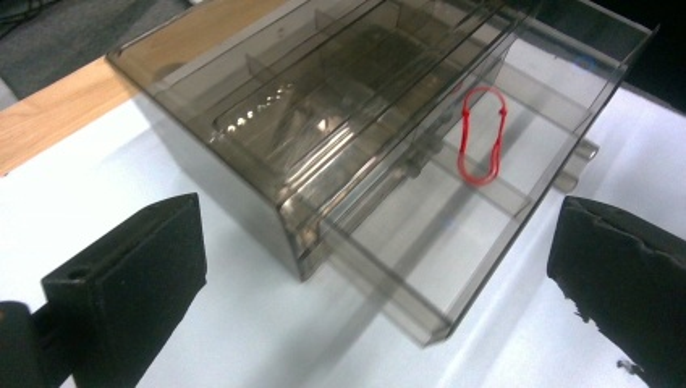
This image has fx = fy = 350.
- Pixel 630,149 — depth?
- 27.9 centimeters
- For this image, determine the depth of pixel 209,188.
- 23.5 centimeters
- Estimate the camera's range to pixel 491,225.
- 24.5 centimeters
